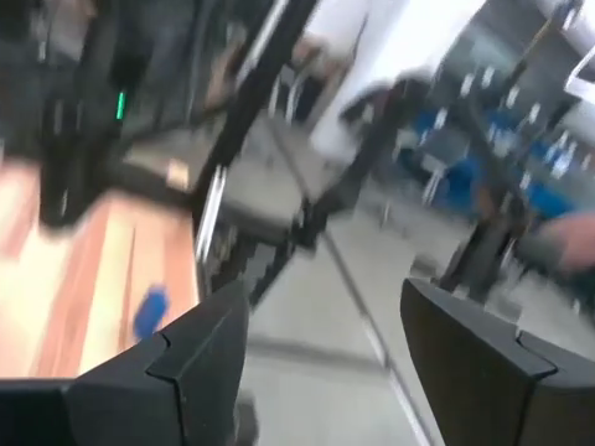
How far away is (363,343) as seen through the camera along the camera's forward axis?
91.70 inches

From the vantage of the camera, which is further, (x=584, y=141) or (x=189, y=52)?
(x=584, y=141)

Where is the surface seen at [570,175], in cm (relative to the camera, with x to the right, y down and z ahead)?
(300.1, -52.3, 440.3)

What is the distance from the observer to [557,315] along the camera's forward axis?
3.81 metres

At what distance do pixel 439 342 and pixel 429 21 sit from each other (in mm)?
4689

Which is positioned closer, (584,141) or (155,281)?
(155,281)

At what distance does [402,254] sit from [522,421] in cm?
386.3

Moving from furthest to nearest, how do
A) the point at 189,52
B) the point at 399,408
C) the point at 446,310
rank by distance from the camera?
the point at 399,408 → the point at 189,52 → the point at 446,310

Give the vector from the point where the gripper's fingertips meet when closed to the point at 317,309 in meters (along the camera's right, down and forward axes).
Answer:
(0.110, 0.489, 2.258)

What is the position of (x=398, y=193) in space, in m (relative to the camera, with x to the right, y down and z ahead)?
(1.178, -0.339, 4.710)

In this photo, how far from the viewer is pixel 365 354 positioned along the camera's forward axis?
2245 mm

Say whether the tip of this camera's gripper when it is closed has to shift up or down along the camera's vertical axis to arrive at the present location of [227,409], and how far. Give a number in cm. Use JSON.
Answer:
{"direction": "down", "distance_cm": 1.9}

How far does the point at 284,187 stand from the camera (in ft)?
11.63

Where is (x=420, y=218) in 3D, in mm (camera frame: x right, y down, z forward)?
(1534, -52, 5020)

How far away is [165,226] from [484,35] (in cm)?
485.7

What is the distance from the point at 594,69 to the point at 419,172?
209.8 cm

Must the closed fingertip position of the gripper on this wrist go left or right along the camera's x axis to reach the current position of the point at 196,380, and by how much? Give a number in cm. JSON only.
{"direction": "left", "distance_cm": 2.5}

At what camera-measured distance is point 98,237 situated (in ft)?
1.90

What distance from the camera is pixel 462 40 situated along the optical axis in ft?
14.84

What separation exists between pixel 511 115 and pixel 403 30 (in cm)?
159.4

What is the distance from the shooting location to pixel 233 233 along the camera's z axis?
2.635 feet

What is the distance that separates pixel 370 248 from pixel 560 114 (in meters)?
2.76

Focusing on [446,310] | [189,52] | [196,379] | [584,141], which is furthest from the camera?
[584,141]

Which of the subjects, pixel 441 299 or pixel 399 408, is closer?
pixel 441 299

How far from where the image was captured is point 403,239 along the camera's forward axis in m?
4.13

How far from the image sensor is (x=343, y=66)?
461.5 cm

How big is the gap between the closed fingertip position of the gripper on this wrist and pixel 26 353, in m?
0.41
